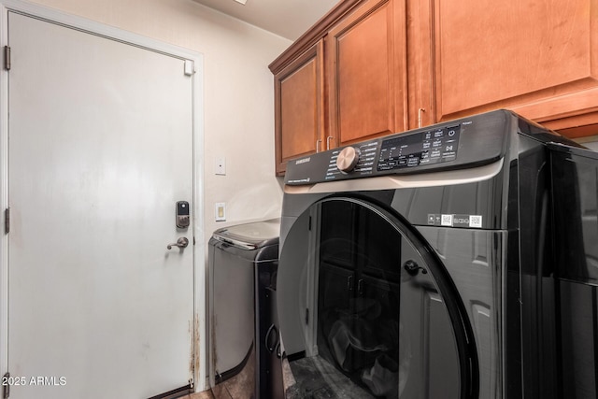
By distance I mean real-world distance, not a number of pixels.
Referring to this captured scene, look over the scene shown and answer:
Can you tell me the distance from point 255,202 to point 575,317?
1677mm

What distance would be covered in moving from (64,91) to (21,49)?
0.23 meters

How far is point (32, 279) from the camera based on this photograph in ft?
4.25

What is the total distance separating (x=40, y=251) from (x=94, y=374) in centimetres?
69

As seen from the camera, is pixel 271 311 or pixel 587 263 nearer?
pixel 587 263

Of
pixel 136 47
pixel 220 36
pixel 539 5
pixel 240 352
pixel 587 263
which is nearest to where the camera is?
pixel 587 263

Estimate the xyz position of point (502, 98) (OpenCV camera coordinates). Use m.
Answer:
(0.65, -0.32, 0.87)

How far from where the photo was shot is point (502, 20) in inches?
33.9

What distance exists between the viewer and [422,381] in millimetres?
521

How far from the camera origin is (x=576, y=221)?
0.53m

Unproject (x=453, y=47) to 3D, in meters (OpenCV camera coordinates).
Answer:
(0.56, -0.55, 0.99)

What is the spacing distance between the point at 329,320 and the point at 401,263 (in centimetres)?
33

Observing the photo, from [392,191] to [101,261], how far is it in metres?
1.55

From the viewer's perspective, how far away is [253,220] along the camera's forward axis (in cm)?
195

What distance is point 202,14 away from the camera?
1.76 metres

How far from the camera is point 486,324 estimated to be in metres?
0.44

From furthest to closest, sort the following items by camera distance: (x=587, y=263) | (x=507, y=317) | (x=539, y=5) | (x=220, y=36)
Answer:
1. (x=220, y=36)
2. (x=539, y=5)
3. (x=587, y=263)
4. (x=507, y=317)

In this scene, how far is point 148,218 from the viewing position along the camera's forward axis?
1567mm

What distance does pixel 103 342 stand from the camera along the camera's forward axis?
4.72ft

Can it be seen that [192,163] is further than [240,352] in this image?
Yes

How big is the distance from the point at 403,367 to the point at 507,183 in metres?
0.41

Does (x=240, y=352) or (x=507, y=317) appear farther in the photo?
(x=240, y=352)

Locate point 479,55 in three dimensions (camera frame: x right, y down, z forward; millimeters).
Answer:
(609, -485, 917)
